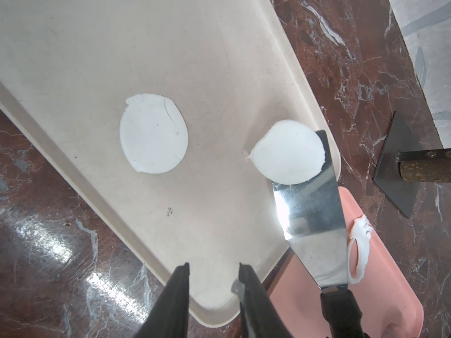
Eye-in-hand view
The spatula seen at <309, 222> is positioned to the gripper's right.
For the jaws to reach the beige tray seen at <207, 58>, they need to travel zero inches left, four inches up and six inches forward.
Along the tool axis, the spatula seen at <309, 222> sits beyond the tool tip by three inches.
